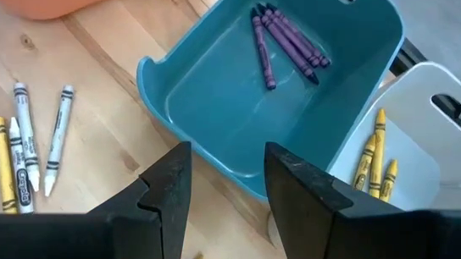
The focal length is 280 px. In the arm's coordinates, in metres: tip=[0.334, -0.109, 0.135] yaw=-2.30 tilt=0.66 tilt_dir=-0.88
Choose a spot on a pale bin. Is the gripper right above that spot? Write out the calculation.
Pale bin: at (421, 129)
Going straight down, the gripper lands at: (202, 177)
Offset right in the picture ≈ 0.218 m
Offset up in the picture ≈ 0.047 m
Picture right, in the arm's axes = (cos(yaw), sin(yaw)) = (cos(-2.30), sin(-2.30)) = (-0.666, -0.746)
Picture up, in the arm's axes = (-sin(yaw), cos(yaw)) = (0.746, -0.666)
Move = offset right × picture right + offset up × picture up = 0.218 × (-0.666, -0.746) + 0.047 × (0.746, -0.666) = (-0.110, -0.194) m
Target = tip + move = (0.334, -0.109) + (-0.110, -0.194) = (0.224, -0.303) m
Distance to move = √((-0.110)² + (-0.194)²) = 0.223 m
Lined up (within 0.02 m)? 0.223 ≥ 0.02, so no
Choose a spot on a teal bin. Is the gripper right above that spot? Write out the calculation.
Teal bin: at (278, 87)
Going straight down, the gripper lands at: (202, 177)
Offset right in the picture ≈ 0.076 m
Offset up in the picture ≈ 0.088 m
Picture right, in the arm's axes = (cos(yaw), sin(yaw)) = (cos(-2.30), sin(-2.30)) = (-0.666, -0.746)
Picture up, in the arm's axes = (-sin(yaw), cos(yaw)) = (0.746, -0.666)
Move = offset right × picture right + offset up × picture up = 0.076 × (-0.666, -0.746) + 0.088 × (0.746, -0.666) = (0.015, -0.115) m
Target = tip + move = (0.334, -0.109) + (0.015, -0.115) = (0.349, -0.224) m
Distance to move = √(0.015² + (-0.115)²) = 0.116 m
Lined up (within 0.02 m)? 0.116 ≥ 0.02, so no
